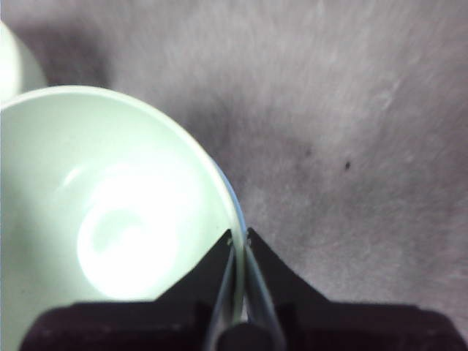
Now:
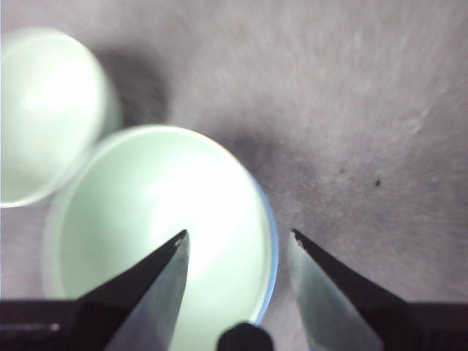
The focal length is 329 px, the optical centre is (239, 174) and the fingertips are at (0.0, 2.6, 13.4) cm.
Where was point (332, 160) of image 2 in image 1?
[296, 142]
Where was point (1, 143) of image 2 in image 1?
out of view
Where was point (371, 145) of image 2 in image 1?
[339, 123]
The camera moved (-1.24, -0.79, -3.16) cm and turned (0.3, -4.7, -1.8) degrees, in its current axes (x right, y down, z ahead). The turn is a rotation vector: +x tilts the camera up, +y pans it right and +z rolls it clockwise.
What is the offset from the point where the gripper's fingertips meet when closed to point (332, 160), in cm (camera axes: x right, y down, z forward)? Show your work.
In image 1: (296, 142)
Lens distortion: small
With the camera's turn undone = (296, 142) rotated by (-0.3, 4.7, 1.8) degrees = (325, 145)
Disparity in y = 145 − 160 = -15 px
Pixels from centre = 145 − 174 = -29 px
Depth = (focal length × move down − pixels from centre × move ahead) ÷ disparity = (329 × (-0.79) − (-29) × (-3.16)) ÷ (-15) = (-259.91 − 91.64) ÷ (-15) = -351.55 ÷ (-15) = 23.4 cm
Right of the camera = (x − centre x) × depth ÷ focal length = (332 − 239) × 23.4 ÷ 329 = 6.6 cm
Down from the camera = (y − centre y) × depth ÷ focal length = (160 − 174) × 23.4 ÷ 329 = -1.0 cm
Offset = (right, down, depth) − fingertips = (6.6, -1.0, 23.4) − (0.0, 2.6, 13.4) = (6.6, -3.6, 10.0) cm
Between the fingers? no
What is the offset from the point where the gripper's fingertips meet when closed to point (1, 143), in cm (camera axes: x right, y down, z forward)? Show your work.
In image 1: out of view, so can't triangulate
Estimated depth ≈ 27.2 cm
Right of the camera = (x − centre x) × depth ÷ focal length = (1 − 239) × 27.2 ÷ 329 = -19.7 cm
Down from the camera = (y − centre y) × depth ÷ focal length = (143 − 174) × 27.2 ÷ 329 = -2.6 cm
Offset = (right, down, depth) − fingertips = (-19.7, -2.6, 27.2) − (0.0, 2.6, 13.4) = (-19.7, -5.2, 13.8) cm
Between the fingers? no
